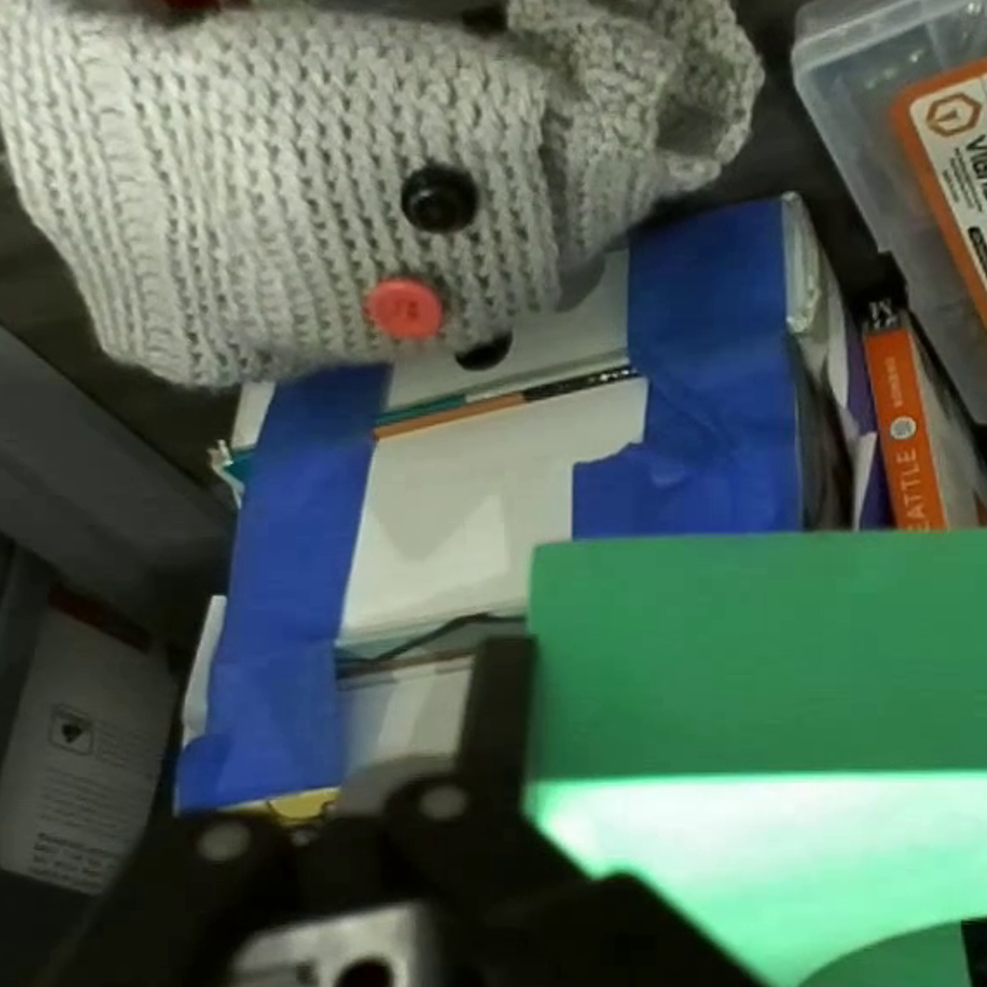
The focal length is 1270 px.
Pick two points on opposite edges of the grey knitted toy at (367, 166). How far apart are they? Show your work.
Actual size ≈ 18.5 cm
Edge pixels: (9, 166), (724, 166)
Apparent size = 724 - 9 = 715 px
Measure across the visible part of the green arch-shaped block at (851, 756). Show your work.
Actual size ≈ 5.4 cm
Edge pixels: (845, 534), (857, 954)
Apparent size = √((857 - 845)² + (954 - 534)²) = 420 px
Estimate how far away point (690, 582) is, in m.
0.16
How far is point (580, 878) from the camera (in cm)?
10.2
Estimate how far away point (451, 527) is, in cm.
36.9
